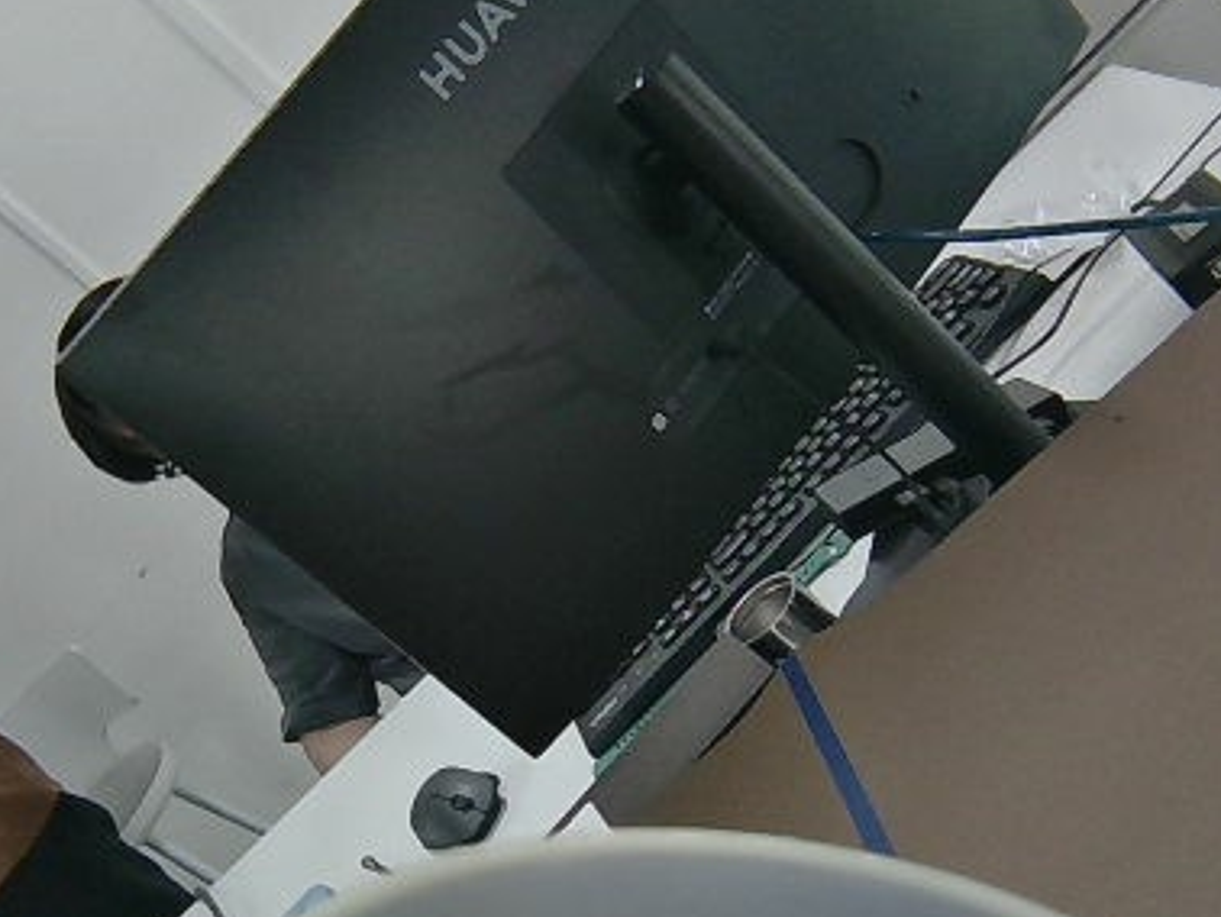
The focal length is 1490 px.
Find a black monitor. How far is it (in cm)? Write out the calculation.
Position in the image: (453, 334)
Edge pixels: (364, 3), (841, 389)
Size in the image = √((841 − 364)² + (389 − 3)²) = 614 px
True size ≈ 31.6 cm
Depth = focal length × true size / size in the image = 1490 × 31.6 / 614 = 76.7 cm
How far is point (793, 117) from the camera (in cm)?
78.2
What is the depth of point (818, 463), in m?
1.062
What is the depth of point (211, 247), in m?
0.688
